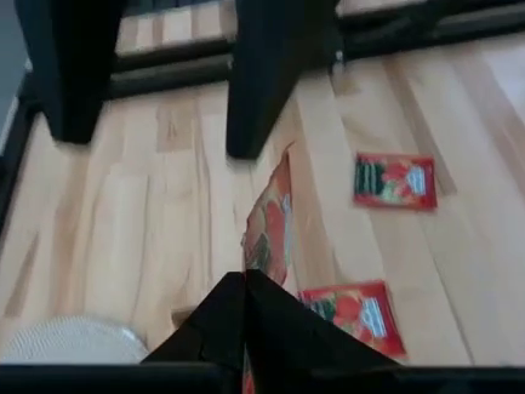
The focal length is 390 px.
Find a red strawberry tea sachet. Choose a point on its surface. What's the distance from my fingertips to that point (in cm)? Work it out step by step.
Where the fingertips would meet: at (246, 290), depth ≈ 11.0 cm
Red strawberry tea sachet: at (394, 183), depth ≈ 39.0 cm
Forward = object depth - fingertip depth = 39.0 - 11.0 = 28.0 cm
Right of the fingertips ≈ 17.4 cm
Down from the fingertips ≈ -5.7 cm
Straight-line distance = √(forward² + right² + down²) = √(28.0² + 17.4² + (-5.7)²) = 33.5 cm
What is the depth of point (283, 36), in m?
0.070
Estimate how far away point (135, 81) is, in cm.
53.3
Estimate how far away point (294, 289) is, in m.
0.357
